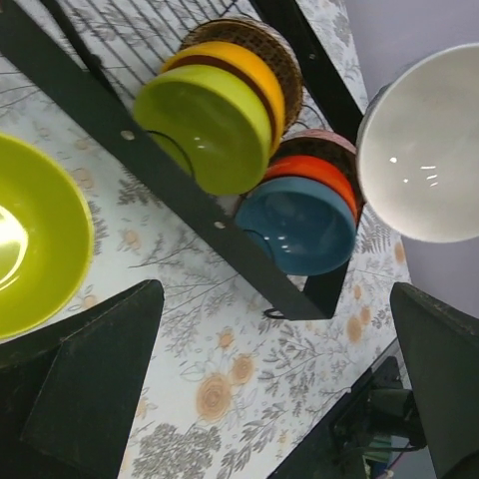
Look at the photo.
Does aligning the hand with the dish rack at 89,52 involve moving right?
Answer:
no
Going 10 inches along the direction the fingers point: short of the orange bowl at 314,169 still?
Answer:
no
Is the white bowl at 457,157 less than 10 inches away from the gripper tips or not?
Answer:
yes
closer to the fingers: the yellow-green bowl at 200,105 or the blue bowl at 294,217
Answer:
the yellow-green bowl
Along the approach direction, how far must the gripper still advance to reach the dish rack at 89,52? A rough figure will do.
Answer:
around 6 inches
The orange bowl at 314,169 left of the gripper?
Answer:
no
